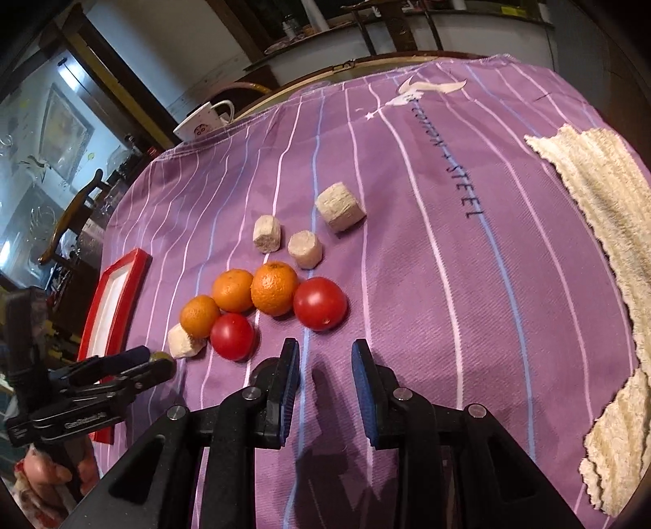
1. How far away from the viewer does the white mug sit? Round it.
approximately 39 cm
2. Give the pixel coordinates of any tomatoes.
(320, 303)
